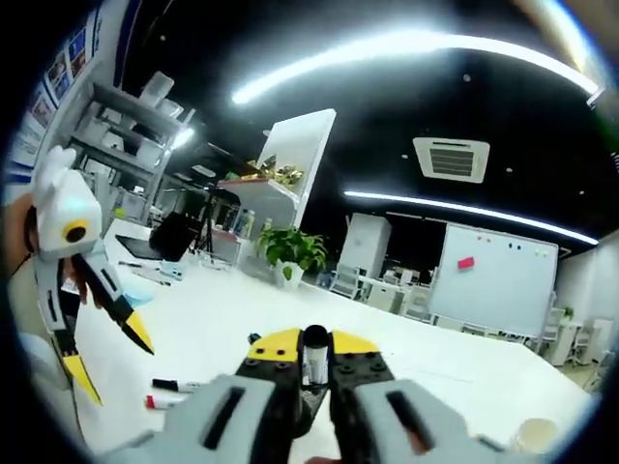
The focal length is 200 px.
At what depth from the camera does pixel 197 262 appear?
834 millimetres

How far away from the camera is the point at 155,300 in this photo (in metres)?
0.33

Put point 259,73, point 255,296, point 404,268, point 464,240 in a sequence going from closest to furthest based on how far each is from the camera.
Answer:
point 255,296 < point 464,240 < point 259,73 < point 404,268

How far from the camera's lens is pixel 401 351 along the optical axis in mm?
470

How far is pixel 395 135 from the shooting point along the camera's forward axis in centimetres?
233.9

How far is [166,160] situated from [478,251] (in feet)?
9.17

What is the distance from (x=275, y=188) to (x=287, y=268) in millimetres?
506

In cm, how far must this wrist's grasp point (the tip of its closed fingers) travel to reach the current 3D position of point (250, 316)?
43.5

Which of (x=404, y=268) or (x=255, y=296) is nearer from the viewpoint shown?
(x=255, y=296)

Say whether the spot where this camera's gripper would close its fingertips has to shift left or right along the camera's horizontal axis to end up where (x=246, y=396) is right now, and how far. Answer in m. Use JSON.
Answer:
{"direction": "left", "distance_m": 0.033}

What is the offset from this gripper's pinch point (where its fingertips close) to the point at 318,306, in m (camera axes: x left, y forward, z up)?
(0.011, 0.668, -0.251)

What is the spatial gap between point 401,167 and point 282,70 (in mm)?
2302

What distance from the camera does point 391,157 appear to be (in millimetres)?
2817

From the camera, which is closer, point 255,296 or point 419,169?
point 255,296

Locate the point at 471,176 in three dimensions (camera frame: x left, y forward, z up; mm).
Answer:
(-2045, 2091, 745)

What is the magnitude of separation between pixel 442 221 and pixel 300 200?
4608mm

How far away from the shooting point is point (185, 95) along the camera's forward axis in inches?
91.79

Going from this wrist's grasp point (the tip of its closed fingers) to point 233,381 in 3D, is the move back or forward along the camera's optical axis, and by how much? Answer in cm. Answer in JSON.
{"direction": "back", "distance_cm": 7.9}

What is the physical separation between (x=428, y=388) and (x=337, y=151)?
11.026 feet

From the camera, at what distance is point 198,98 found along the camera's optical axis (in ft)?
7.96

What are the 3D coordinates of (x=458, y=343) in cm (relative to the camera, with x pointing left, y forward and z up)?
(-55.1, 56.9, -43.9)

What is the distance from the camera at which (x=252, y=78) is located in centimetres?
201.1

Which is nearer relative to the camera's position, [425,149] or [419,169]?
[425,149]

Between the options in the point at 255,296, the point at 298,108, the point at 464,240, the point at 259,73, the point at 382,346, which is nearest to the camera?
the point at 382,346

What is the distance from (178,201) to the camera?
553.3cm

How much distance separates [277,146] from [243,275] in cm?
120.3

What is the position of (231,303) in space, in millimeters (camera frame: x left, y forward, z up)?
(252, 529, -206)
